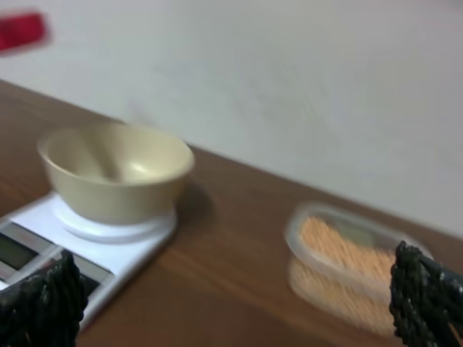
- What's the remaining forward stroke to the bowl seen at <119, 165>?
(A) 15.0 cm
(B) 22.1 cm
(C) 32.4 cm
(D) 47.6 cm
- (C)
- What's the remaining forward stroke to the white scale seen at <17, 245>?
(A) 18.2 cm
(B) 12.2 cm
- (A)
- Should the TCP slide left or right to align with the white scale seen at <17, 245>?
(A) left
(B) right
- (A)
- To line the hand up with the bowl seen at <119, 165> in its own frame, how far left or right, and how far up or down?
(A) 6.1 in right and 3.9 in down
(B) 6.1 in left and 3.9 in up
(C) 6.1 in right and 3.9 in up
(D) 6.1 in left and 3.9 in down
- (D)
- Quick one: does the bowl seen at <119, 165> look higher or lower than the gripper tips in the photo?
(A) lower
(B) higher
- (B)
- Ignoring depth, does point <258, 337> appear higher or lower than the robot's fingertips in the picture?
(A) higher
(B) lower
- (B)
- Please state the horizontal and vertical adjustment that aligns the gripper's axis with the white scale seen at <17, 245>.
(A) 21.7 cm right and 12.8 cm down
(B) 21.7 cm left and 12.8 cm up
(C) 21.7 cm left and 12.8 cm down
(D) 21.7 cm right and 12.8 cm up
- (C)
